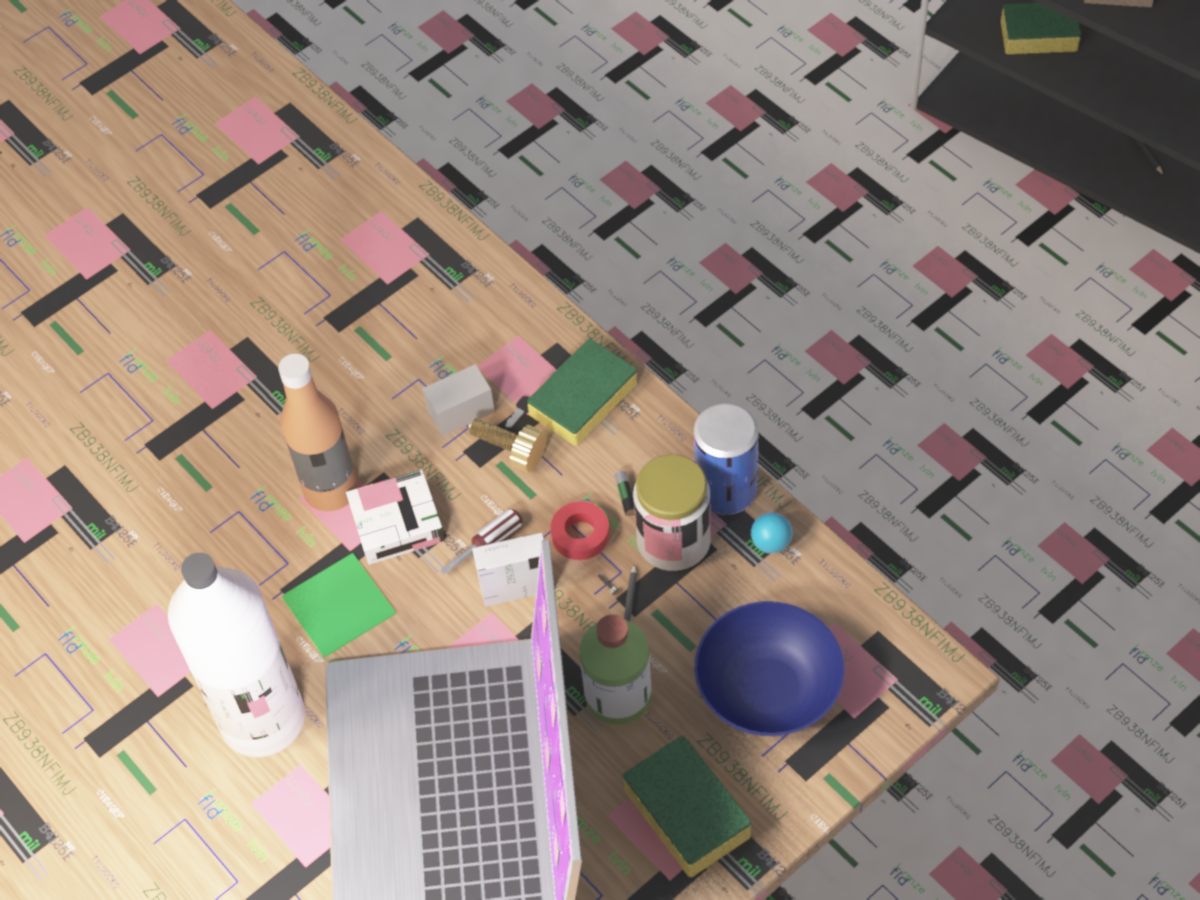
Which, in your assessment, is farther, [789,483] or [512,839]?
[789,483]

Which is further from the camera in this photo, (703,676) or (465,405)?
(465,405)

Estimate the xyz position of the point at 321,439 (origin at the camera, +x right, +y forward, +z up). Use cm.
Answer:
(-28.5, 215.3, 1.1)

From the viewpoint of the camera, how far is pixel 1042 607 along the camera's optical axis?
305.1 centimetres

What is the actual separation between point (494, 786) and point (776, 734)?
282mm

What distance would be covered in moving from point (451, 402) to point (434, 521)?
14.3 cm

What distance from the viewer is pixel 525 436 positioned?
7.381 ft

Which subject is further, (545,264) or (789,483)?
(545,264)

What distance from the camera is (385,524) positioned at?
7.276ft

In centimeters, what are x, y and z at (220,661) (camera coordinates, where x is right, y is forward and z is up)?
(-35.0, 193.7, -19.5)

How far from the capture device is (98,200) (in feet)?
8.265

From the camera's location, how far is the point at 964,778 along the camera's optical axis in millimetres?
2913

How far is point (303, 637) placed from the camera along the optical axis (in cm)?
218.5

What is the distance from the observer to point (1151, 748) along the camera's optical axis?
9.592 feet

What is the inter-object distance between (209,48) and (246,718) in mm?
988

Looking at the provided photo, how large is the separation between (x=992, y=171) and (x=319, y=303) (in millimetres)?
1481

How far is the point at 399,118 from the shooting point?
11.884ft

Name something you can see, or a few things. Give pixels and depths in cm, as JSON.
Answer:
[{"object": "key", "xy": [519, 411], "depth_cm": 232.1}, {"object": "box", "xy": [508, 569], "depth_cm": 214.1}]
